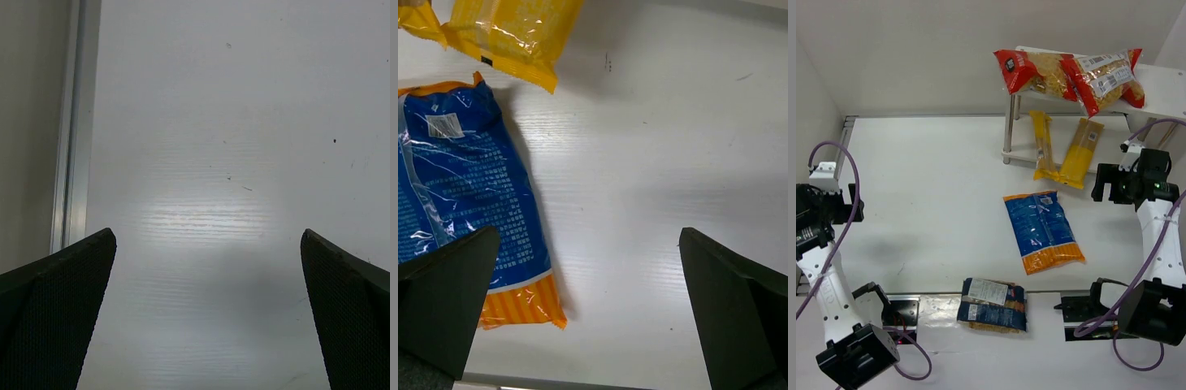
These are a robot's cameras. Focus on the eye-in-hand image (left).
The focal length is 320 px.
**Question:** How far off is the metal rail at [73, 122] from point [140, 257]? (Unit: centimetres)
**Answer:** Roughly 17.5 centimetres in a straight line.

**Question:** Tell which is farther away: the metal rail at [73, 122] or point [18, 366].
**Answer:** the metal rail at [73, 122]

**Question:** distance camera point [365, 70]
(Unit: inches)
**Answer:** Depth: 13.7 inches.

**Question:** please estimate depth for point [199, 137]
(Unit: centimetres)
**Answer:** Maybe 35.6 centimetres.

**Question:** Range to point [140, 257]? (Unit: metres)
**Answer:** Maybe 0.343 metres.

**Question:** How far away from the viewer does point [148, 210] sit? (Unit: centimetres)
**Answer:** 35.0 centimetres, roughly.

